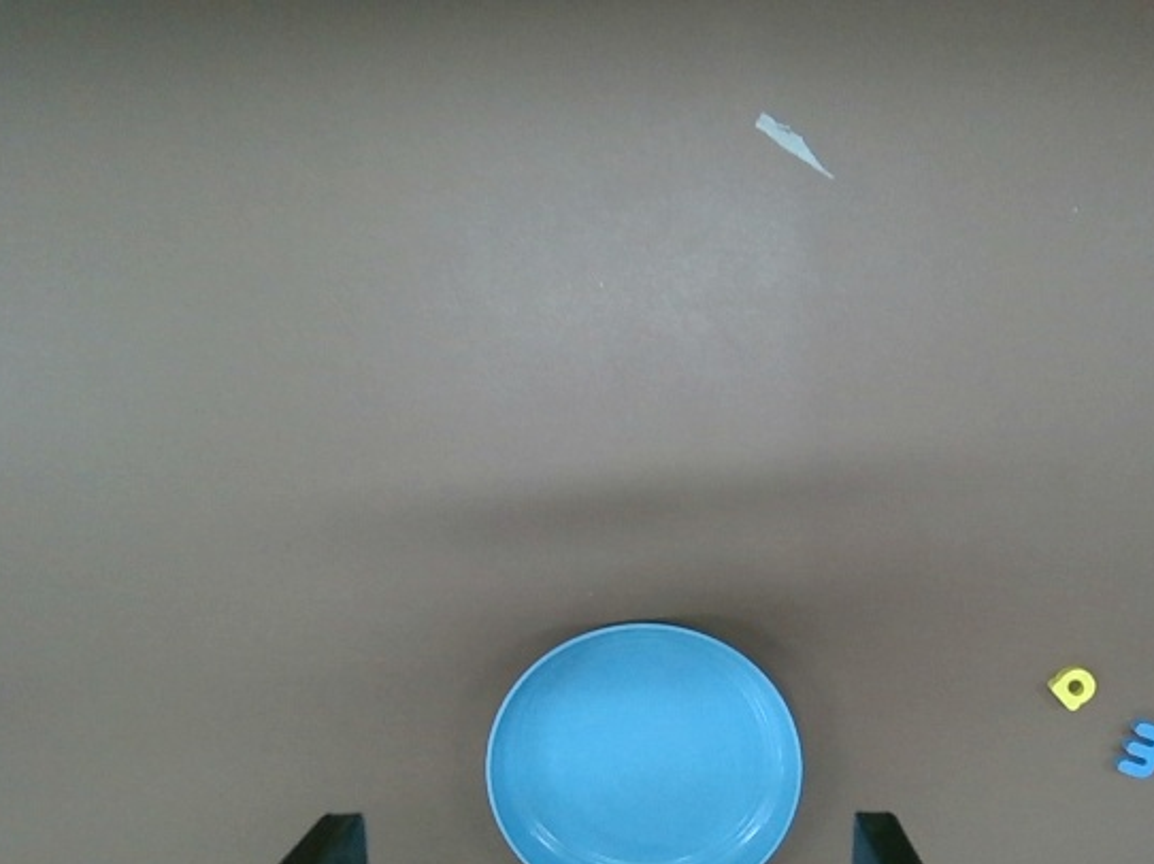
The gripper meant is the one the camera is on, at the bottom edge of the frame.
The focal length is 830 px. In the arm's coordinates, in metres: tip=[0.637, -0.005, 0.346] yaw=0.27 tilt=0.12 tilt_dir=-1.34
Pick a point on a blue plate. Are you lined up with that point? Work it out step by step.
Blue plate: pixel (641, 769)
Spot straight below the gripper: (650, 503)
Error right in the picture: about -0.007 m
Error up in the picture: about -0.173 m
Picture right, in the arm's axes = (cos(yaw), sin(yaw)) = (cos(0.27), sin(0.27)) = (0.964, 0.267)
Picture up, in the arm's axes = (-sin(yaw), cos(yaw)) = (-0.267, 0.964)
Move = error right * picture right + error up * picture up = -0.007 * (0.964, 0.267) + (-0.173) * (-0.267, 0.964) = (0.039, -0.169) m
New position = tip + move = (0.637, -0.005) + (0.039, -0.169) = (0.676, -0.174) m
Distance to move = sqrt(0.039^2 + (-0.169)^2) = 0.173 m
Lined up (within 0.02 m)? 0.173 >= 0.02, so no
